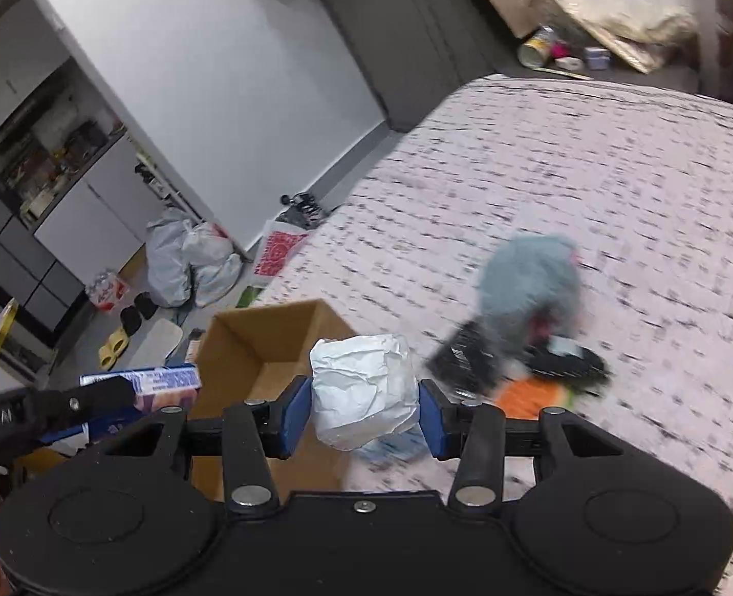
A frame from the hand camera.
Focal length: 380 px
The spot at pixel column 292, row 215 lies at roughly 1.41 m from the camera.
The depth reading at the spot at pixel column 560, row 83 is 0.50 m.
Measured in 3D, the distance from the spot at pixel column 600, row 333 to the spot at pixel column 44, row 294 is 3.25 m.
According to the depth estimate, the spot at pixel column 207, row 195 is 1.28 m from the camera.
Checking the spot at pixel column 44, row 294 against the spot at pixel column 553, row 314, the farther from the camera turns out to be the spot at pixel column 44, row 294.
